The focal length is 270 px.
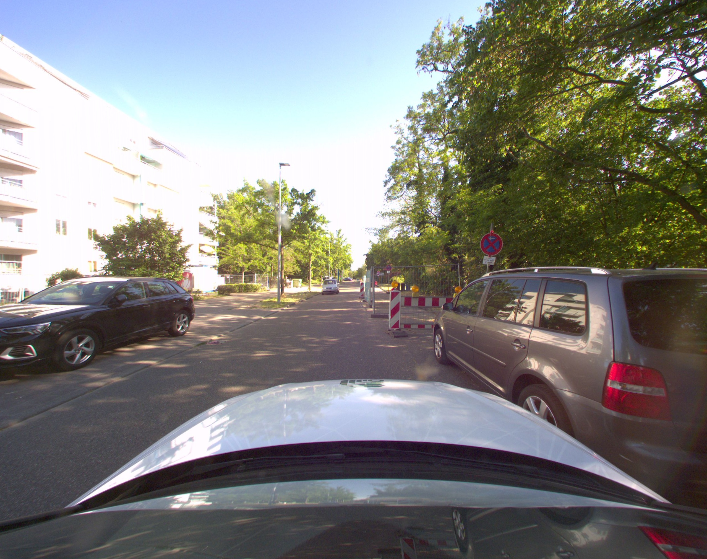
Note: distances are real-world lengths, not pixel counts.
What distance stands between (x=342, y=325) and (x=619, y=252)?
729 cm

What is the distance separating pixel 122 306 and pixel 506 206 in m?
10.8

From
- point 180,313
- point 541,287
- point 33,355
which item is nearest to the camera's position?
point 541,287

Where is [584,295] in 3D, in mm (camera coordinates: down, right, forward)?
(115, 1721, 1973)

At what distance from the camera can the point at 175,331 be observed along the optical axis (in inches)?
289

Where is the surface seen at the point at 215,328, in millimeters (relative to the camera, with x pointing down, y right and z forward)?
(1539, -4404, 8631)

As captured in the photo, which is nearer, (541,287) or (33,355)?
(541,287)

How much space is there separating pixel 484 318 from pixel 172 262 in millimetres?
17263

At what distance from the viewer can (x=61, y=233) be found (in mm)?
20159

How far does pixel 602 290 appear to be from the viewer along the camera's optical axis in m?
1.91

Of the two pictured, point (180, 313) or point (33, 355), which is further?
point (180, 313)

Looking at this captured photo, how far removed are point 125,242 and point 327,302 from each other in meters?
11.7

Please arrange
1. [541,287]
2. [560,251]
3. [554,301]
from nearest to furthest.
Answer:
1. [554,301]
2. [541,287]
3. [560,251]

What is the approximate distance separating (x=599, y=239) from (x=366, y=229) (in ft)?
64.5

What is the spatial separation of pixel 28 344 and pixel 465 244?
13175 mm

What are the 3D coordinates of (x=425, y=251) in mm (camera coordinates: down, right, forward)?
(-1661, 4338, 16044)

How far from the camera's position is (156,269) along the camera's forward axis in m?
15.9

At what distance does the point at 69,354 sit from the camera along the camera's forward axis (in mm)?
4637

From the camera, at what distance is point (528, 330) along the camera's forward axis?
96.0 inches

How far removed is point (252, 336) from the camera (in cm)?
743

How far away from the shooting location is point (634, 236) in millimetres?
6138

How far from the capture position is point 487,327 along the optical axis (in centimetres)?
310
